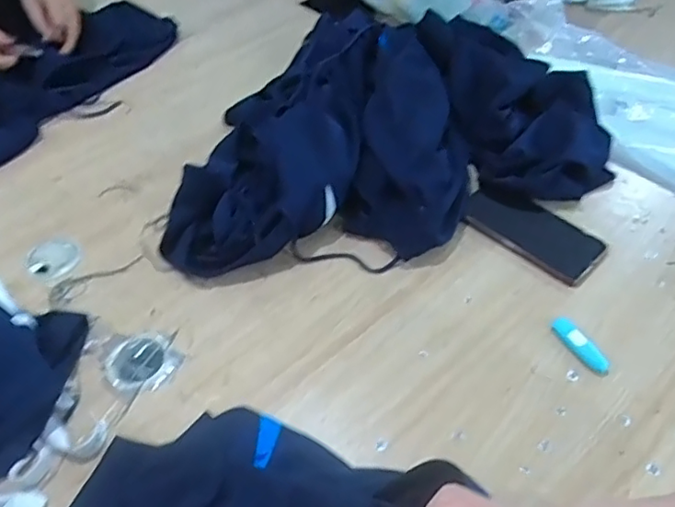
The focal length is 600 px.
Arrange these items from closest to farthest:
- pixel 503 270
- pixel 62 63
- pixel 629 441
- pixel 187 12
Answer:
1. pixel 629 441
2. pixel 503 270
3. pixel 62 63
4. pixel 187 12

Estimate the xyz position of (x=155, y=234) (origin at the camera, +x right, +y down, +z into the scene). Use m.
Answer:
(-0.217, -0.023, 0.724)

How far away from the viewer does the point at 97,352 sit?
628mm

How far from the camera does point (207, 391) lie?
0.594 meters

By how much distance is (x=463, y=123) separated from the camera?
0.757m

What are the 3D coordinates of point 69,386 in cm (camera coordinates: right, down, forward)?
(-26.7, 13.3, 60.1)

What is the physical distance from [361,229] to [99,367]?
0.318 metres

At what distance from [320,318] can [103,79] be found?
0.521 m

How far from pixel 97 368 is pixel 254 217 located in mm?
224

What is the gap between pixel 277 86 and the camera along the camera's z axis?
81.7cm

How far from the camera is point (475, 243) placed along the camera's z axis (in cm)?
69.1

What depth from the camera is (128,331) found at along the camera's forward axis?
63.8cm

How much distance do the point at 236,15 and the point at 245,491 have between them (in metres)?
0.809

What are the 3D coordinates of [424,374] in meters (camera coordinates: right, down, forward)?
(0.086, 0.120, 0.586)

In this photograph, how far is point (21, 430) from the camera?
0.543 metres

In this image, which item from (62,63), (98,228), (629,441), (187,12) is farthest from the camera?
(187,12)

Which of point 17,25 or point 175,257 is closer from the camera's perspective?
point 175,257

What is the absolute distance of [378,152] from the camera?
69.3 cm

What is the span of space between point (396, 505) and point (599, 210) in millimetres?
433

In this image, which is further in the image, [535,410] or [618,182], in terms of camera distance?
[618,182]

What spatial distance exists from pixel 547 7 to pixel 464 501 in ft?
2.626

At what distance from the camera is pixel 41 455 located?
1.805ft

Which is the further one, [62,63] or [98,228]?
[62,63]
